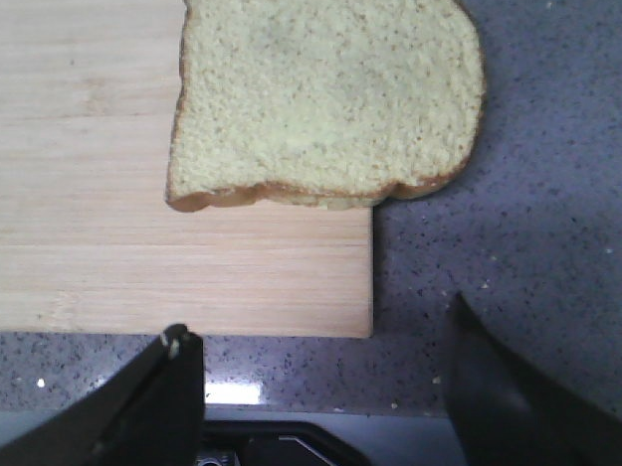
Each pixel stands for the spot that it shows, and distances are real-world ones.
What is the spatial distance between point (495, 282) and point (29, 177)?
234mm

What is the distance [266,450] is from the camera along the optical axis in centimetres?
22.1

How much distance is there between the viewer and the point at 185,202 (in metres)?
0.23

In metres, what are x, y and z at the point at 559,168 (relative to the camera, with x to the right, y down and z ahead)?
(0.120, -0.031, 0.237)

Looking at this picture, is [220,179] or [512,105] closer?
[220,179]

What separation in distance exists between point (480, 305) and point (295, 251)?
0.09 meters

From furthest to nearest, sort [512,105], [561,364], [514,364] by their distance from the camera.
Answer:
[512,105], [561,364], [514,364]

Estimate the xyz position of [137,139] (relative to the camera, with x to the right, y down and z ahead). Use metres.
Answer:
(-0.088, -0.047, 0.248)

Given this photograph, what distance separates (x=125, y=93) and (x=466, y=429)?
229 millimetres

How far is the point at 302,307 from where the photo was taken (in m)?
0.22

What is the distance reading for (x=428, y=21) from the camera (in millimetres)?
225

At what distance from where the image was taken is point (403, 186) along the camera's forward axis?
21.2 centimetres

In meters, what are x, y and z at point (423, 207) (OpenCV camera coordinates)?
(0.055, -0.013, 0.241)

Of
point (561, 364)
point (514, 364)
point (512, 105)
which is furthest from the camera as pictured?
point (512, 105)

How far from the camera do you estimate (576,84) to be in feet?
0.81

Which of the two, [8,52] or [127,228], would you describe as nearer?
[127,228]

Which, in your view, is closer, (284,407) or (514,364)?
(514,364)

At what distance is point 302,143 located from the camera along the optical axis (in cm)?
22.0

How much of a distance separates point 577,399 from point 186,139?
192 mm

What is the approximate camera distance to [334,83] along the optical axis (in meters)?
0.22

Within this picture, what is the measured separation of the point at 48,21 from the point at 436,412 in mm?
285

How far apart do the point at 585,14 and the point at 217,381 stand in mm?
262

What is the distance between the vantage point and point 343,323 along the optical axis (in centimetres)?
21.6
